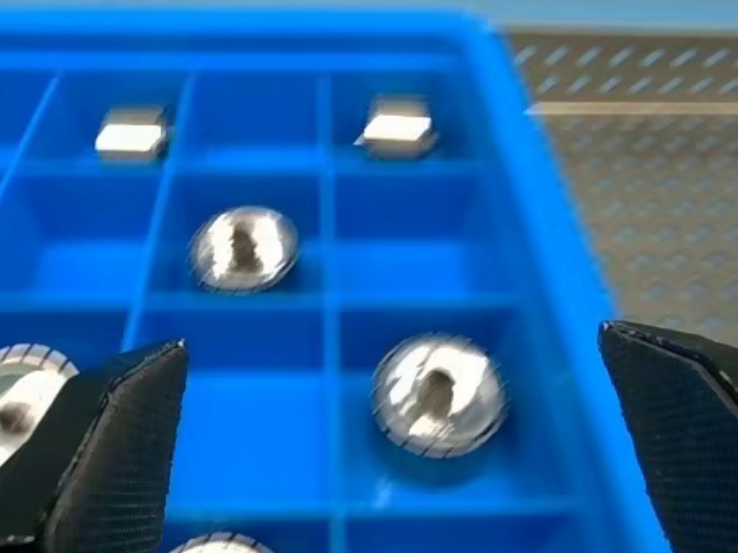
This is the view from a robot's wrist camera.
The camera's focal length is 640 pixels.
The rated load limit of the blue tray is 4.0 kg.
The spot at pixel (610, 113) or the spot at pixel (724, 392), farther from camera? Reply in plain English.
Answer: Between the spot at pixel (610, 113) and the spot at pixel (724, 392), the greater distance from the camera belongs to the spot at pixel (610, 113).
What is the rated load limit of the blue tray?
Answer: 4.0 kg
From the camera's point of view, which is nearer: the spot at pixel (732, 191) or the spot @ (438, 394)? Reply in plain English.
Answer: Between the spot at pixel (732, 191) and the spot @ (438, 394), the one more in the foreground is the spot @ (438, 394).
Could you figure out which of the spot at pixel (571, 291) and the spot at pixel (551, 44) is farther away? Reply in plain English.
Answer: Of the pair the spot at pixel (571, 291) and the spot at pixel (551, 44), the one farther out is the spot at pixel (551, 44).
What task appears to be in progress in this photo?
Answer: A gripper appears to be picking or placing small items in a divided container.
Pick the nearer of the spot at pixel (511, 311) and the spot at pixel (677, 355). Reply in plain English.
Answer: Comparing the spot at pixel (511, 311) with the spot at pixel (677, 355), the nearer to the camera is the spot at pixel (677, 355).
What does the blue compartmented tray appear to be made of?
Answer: Blue plastic
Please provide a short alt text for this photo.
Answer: Shiny silver objects rest in separate compartments of a blue tray, viewed between two dark gripper fingers.
